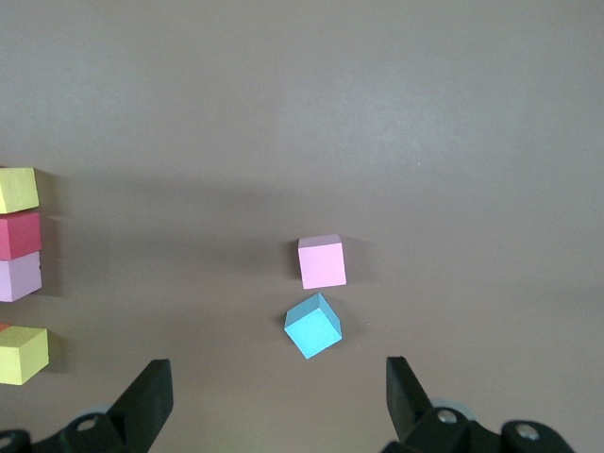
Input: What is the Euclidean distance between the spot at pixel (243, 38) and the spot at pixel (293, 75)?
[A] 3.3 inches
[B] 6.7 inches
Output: A
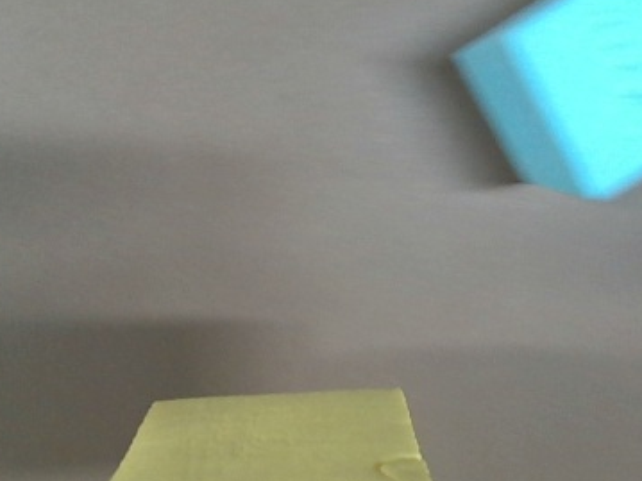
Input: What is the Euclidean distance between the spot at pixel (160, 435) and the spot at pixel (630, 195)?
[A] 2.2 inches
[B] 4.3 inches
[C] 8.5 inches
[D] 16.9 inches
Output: C
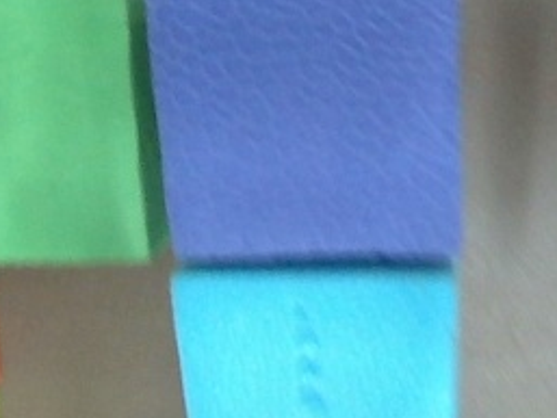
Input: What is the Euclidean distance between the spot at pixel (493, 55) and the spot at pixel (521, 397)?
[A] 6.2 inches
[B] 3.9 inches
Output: B
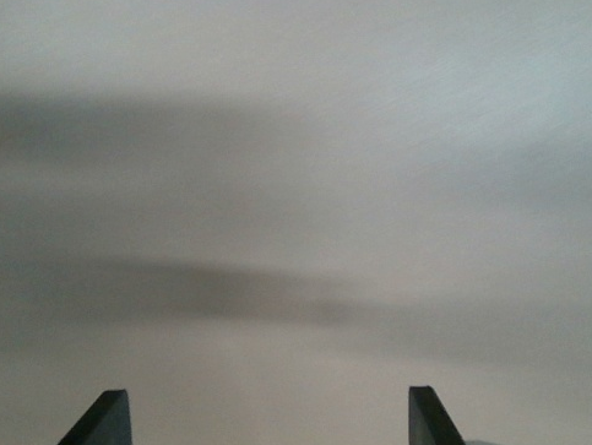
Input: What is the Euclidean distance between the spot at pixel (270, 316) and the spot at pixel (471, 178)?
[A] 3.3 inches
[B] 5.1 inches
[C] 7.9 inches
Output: B
